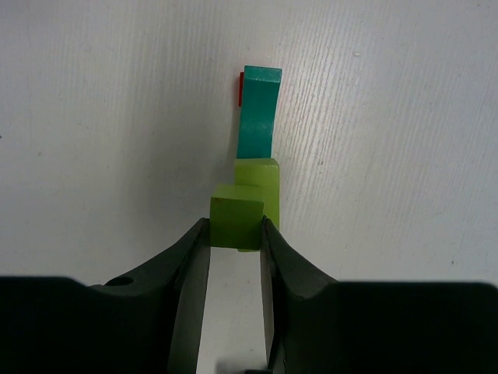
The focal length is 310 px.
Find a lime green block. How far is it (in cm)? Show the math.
Position in the image: (236, 216)
Edge pixels: (210, 215), (261, 218)
Size in the image = √((261 − 210)² + (218 − 215)²) = 51 px
True size ≈ 2.3 cm
Depth = focal length × true size ÷ size in the image = 310 × 2.3 ÷ 51 = 14.0 cm
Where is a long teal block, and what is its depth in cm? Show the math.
Position in the image: (261, 81)
Edge pixels: (241, 112), (274, 115)
Size in the image = √((274 − 241)² + (115 − 112)²) = 33 px
True size ≈ 2.3 cm
Depth = focal length × true size ÷ size in the image = 310 × 2.3 ÷ 33 = 21.6 cm
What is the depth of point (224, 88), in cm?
24.6
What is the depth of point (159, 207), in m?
0.27
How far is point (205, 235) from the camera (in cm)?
11.8
